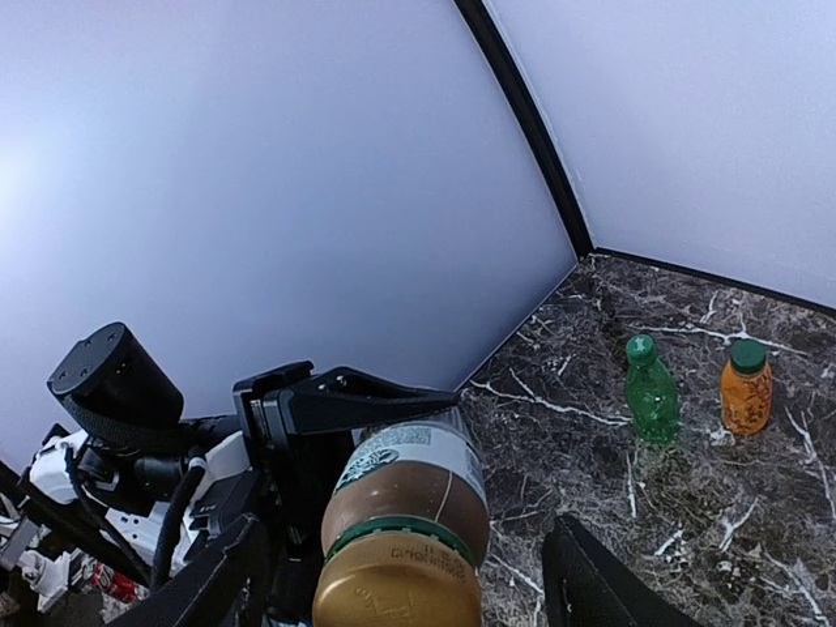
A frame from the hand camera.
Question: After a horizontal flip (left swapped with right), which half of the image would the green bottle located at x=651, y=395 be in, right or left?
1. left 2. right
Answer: 1

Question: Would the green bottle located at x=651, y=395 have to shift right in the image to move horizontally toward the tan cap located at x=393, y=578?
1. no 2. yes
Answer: 1

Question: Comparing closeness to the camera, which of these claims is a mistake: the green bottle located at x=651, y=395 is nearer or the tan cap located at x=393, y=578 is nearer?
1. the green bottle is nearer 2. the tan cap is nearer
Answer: 1

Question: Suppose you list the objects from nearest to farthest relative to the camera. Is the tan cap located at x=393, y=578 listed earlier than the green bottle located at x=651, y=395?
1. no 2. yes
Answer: 2

